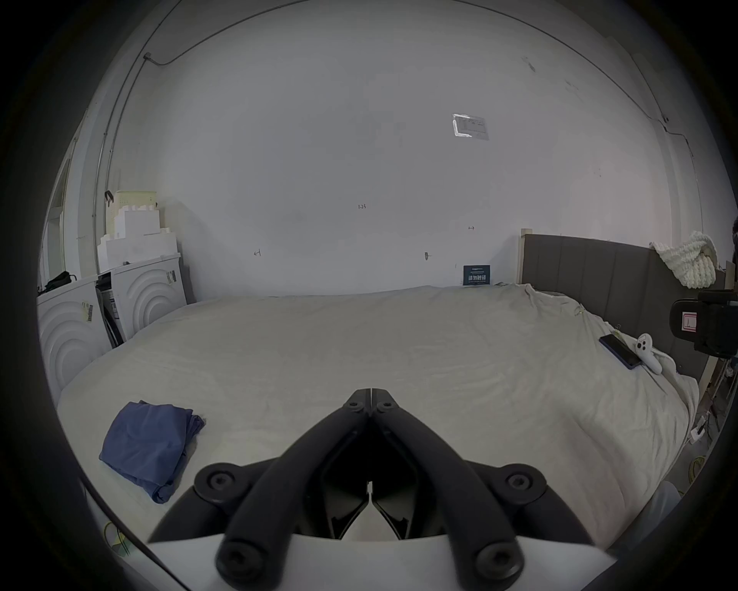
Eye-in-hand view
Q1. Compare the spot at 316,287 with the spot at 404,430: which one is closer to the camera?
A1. The spot at 404,430

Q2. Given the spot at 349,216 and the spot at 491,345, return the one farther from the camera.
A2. The spot at 349,216

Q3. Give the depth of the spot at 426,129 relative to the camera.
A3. 95.5 centimetres

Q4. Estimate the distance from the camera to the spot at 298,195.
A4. 108.3 centimetres

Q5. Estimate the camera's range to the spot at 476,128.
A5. 93.2 centimetres

